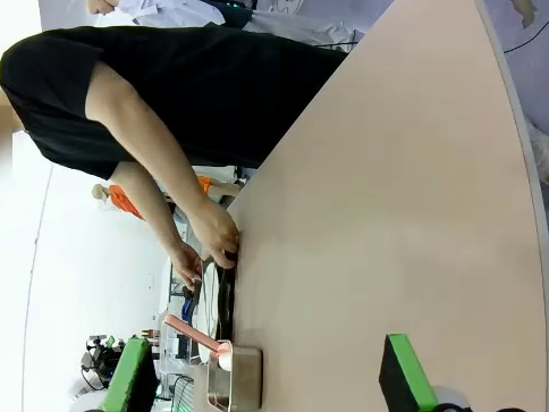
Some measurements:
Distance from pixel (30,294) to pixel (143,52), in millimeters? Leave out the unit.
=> 4580
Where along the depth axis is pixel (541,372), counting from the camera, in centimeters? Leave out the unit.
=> 19.5
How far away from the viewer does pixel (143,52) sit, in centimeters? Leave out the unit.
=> 73.7
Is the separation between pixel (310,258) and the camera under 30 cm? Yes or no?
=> no
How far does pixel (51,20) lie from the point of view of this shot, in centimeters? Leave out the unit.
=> 353.0
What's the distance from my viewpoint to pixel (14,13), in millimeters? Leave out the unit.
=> 3192
